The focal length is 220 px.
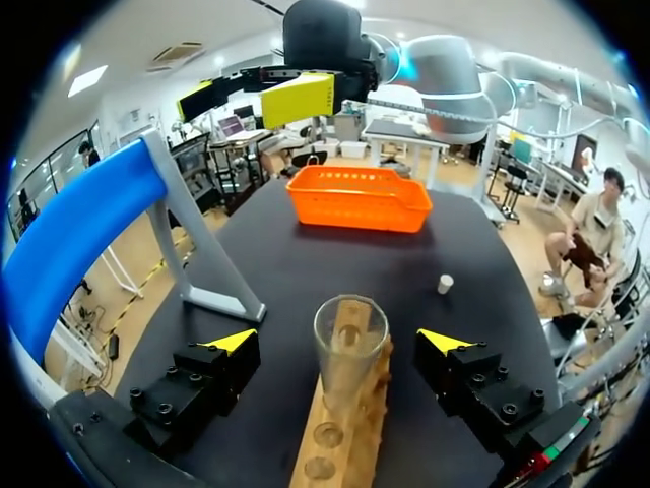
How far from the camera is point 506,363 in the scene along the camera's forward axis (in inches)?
8.14

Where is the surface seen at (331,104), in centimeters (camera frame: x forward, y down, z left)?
(9.7, -8.1, 0.2)

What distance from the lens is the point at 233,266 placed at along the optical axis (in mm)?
239

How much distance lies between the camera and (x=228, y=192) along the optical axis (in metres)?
2.062

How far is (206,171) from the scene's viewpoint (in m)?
1.306

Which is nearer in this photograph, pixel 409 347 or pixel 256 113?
pixel 409 347

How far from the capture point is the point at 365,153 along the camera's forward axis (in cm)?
351.3

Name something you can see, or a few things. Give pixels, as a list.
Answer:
- test tube (350, 358)
- rack (337, 451)

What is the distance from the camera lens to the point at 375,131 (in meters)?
1.472

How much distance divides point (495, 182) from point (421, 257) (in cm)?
382.5

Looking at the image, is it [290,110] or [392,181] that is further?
[392,181]

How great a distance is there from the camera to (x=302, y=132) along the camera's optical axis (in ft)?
6.914

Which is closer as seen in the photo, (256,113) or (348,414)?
(348,414)

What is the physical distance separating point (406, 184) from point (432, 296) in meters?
0.296

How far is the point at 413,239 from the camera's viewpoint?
42.1 centimetres

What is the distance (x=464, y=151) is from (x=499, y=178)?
1189 millimetres

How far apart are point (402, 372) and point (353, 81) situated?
0.293 meters

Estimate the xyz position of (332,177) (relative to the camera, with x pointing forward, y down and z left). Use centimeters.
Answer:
(51.5, -19.2, 0.7)
